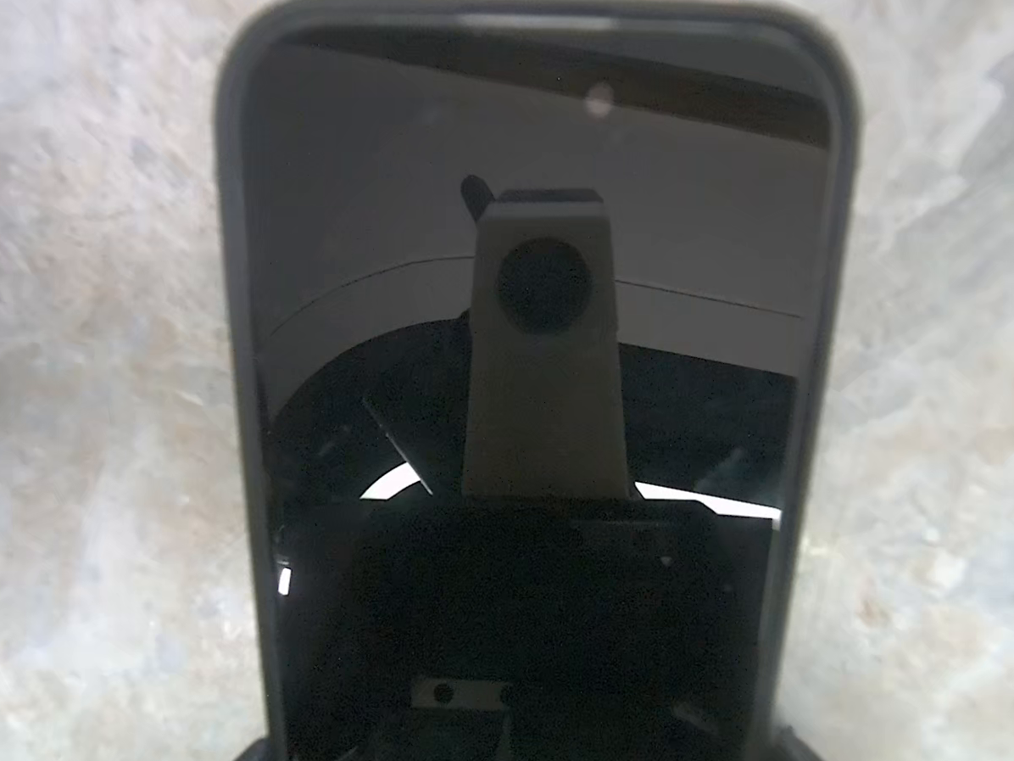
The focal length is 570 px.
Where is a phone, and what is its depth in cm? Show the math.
Position in the image: (515, 590)
Edges: (242, 457), (800, 507)
Apparent span = sqrt((800 - 242)**2 + (507 - 457)**2) = 560 px
Physical span ~ 8.4 cm
Depth = focal length * physical span / apparent span = 570 * 8.4 / 560 = 8.6 cm
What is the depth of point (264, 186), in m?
0.08
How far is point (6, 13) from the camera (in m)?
0.07
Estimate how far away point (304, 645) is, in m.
0.09
